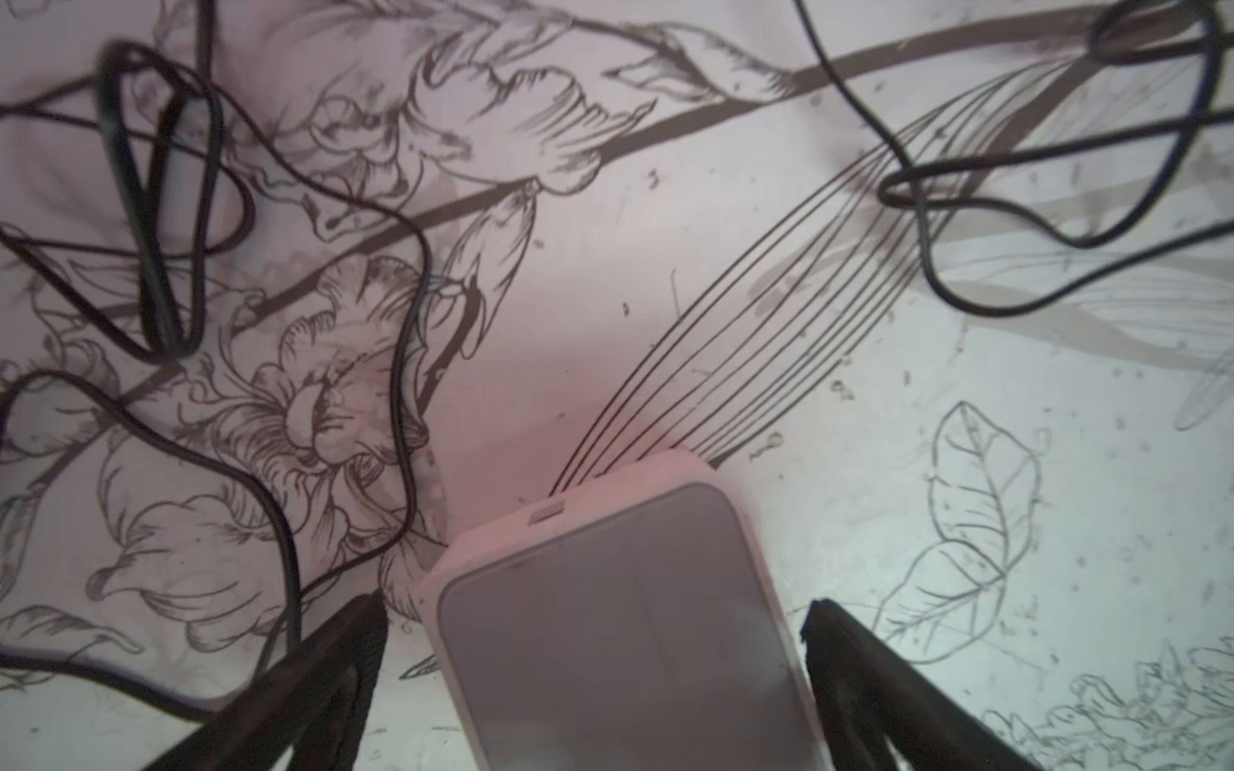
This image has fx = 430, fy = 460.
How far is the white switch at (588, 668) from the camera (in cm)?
8.6
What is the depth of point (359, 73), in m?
0.11
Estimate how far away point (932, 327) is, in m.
0.11
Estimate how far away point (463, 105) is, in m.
0.11
